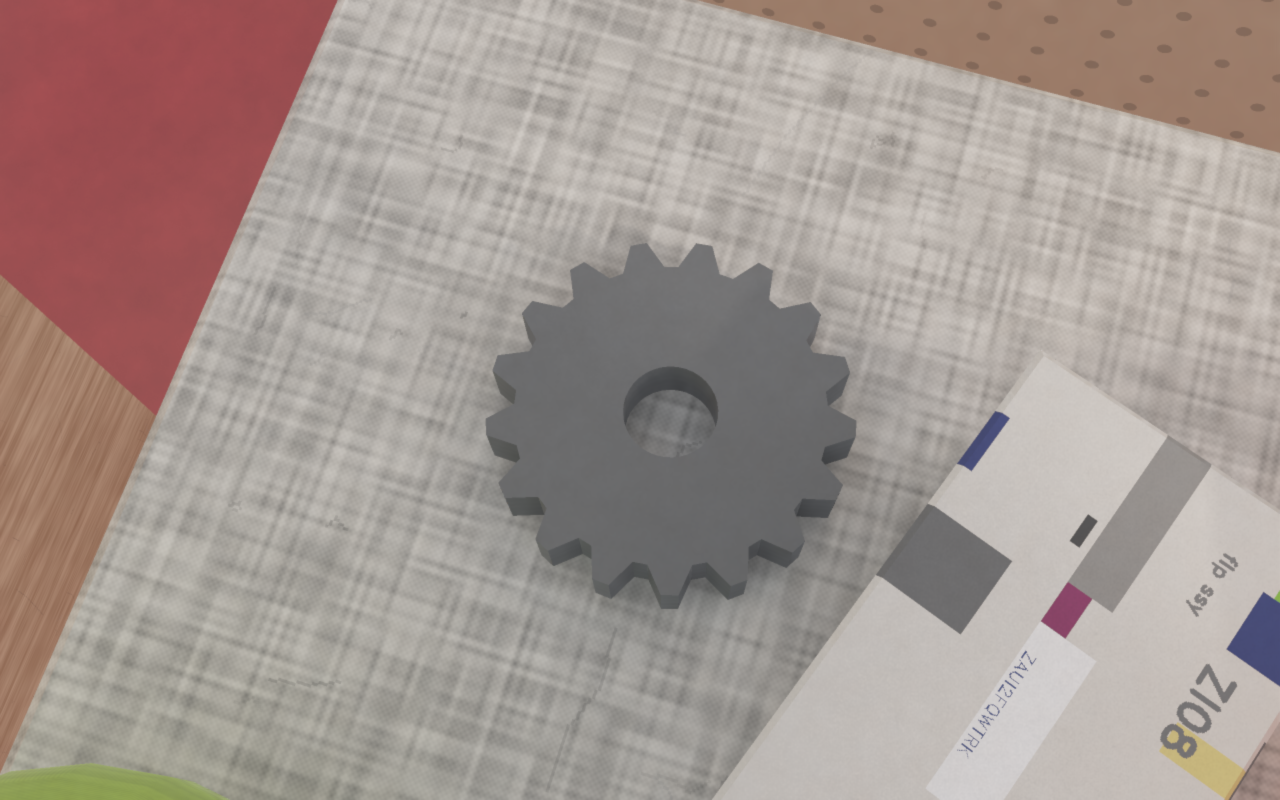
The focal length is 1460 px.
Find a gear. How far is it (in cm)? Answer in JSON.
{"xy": [696, 491], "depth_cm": 19.6}
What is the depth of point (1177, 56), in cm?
46.1
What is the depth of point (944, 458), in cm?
20.8
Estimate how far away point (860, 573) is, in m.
0.203
